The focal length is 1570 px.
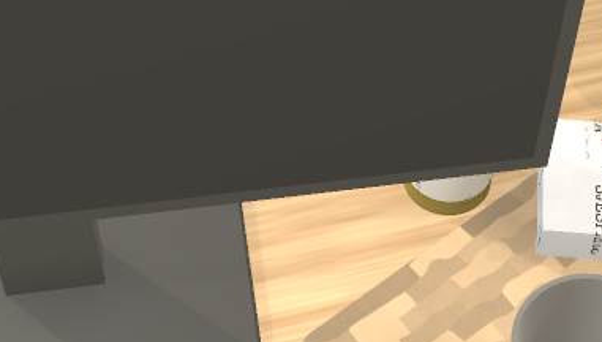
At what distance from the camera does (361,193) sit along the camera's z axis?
943 millimetres

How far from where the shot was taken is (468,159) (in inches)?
32.46

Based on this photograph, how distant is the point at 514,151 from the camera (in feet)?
2.704

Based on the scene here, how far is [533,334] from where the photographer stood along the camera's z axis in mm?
815

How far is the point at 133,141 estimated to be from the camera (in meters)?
0.771

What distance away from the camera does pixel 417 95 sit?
0.772 meters

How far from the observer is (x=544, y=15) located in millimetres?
732

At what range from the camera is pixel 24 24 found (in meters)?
0.689

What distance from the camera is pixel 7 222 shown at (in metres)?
0.815
